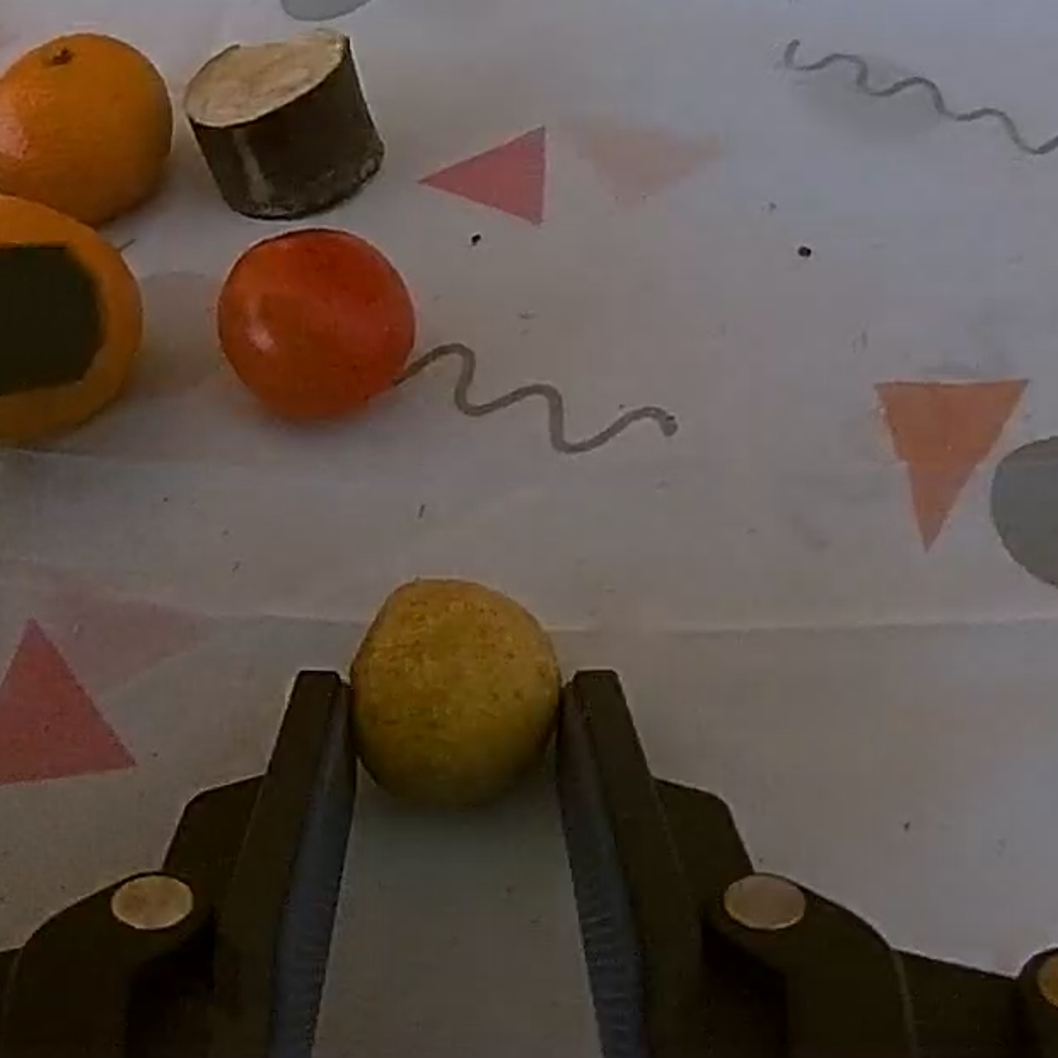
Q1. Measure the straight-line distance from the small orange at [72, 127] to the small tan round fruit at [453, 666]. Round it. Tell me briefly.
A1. Straight line: 5 inches.

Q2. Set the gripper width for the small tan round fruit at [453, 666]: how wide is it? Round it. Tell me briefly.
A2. Around 1 inch across.

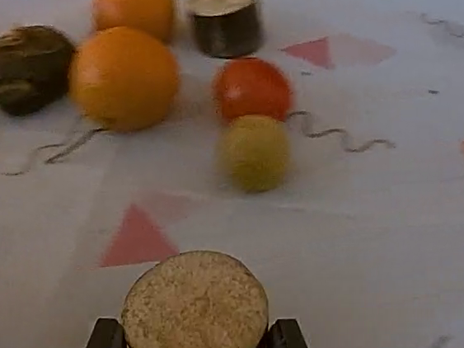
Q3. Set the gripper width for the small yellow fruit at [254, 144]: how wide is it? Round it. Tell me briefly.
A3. Around 1 inch across.

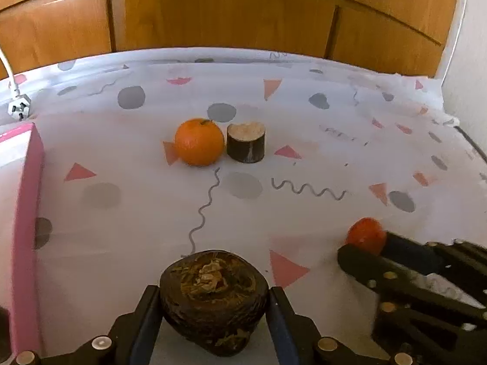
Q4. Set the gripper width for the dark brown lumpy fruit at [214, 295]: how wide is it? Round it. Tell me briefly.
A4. Around 2 inches across.

